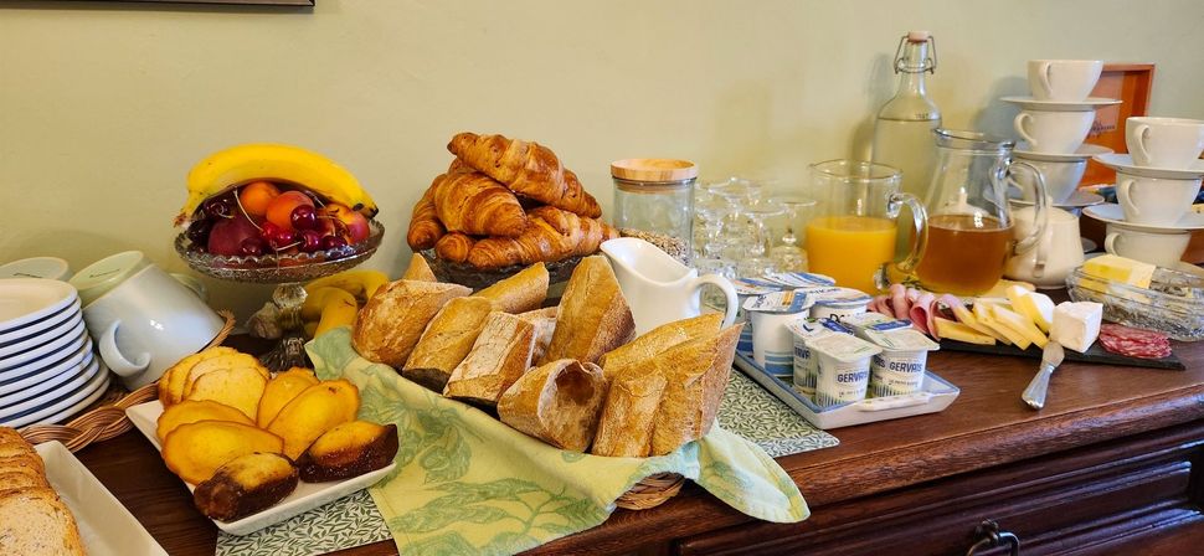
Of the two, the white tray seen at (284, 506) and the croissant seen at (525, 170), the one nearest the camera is the white tray.
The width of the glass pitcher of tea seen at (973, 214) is 16 cm.
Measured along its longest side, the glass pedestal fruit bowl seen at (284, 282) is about 19 cm.
